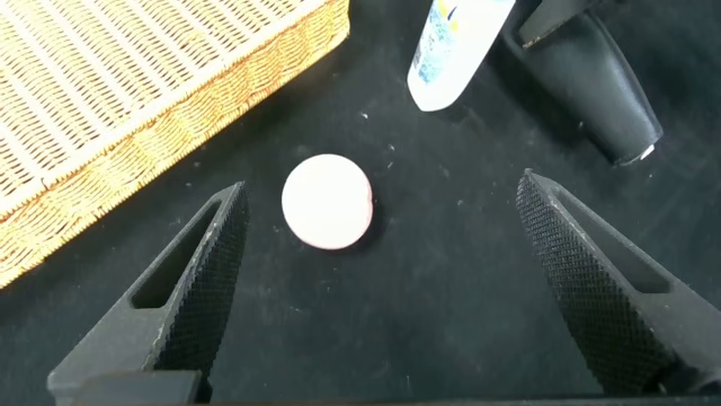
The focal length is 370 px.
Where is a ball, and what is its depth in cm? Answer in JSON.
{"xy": [327, 201], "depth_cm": 25.6}
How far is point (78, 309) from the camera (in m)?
0.256
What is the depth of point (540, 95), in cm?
34.0
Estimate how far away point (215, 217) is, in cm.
9.8
